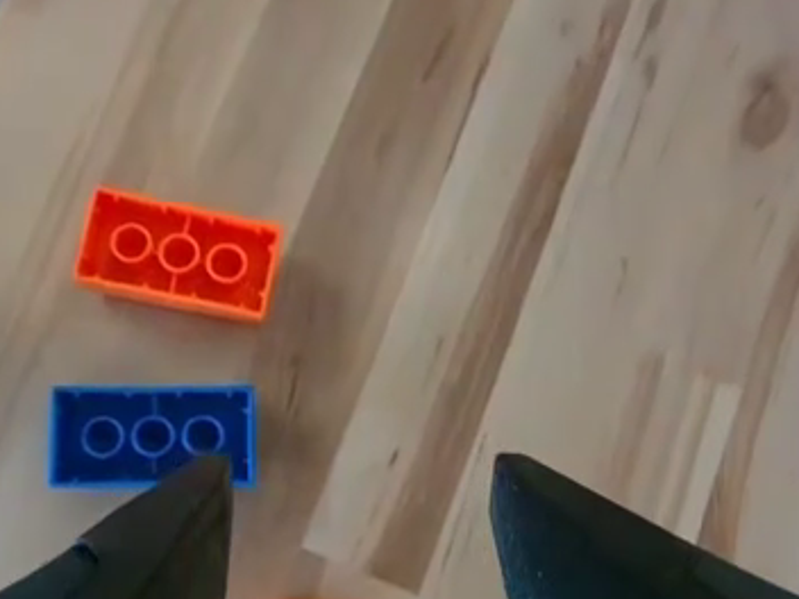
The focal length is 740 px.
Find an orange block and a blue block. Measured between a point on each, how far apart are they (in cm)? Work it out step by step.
Orange block: at (173, 255), depth ≈ 24.8 cm
Blue block: at (128, 432), depth ≈ 23.6 cm
Gap in the image plane ≈ 6.0 cm
Depth gap = 24.8 - 23.6 = 1.2 cm
Total distance = √(gap in the image plane² + depth gap²) = √(6.0² + 1.2²) = 6.1 cm
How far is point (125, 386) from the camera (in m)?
0.258
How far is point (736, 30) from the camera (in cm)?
29.2
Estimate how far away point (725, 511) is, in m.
0.266
